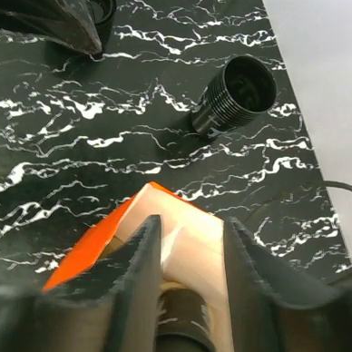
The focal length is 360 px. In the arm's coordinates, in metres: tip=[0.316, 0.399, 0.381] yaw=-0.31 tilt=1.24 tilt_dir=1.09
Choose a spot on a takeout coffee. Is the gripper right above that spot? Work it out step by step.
Takeout coffee: pixel (185, 337)
Where the gripper would land: (74, 274)
Gap right in the image ≈ 0.101 m
Gap up in the image ≈ -0.069 m
Image right, in the arm's axes = (cos(yaw), sin(yaw)) = (cos(-0.31), sin(-0.31)) = (0.952, -0.305)
Image up, in the arm's axes = (-sin(yaw), cos(yaw)) = (0.305, 0.952)
Move = gap right × image right + gap up × image up = 0.101 × (0.952, -0.305) + (-0.069) × (0.305, 0.952) = (0.075, -0.096) m
New position = tip + move = (0.316, 0.399) + (0.075, -0.096) = (0.391, 0.303) m
Distance to move = √(0.075² + (-0.096)²) = 0.122 m
Lined up (within 0.02 m)? 0.122 ≥ 0.02, so no
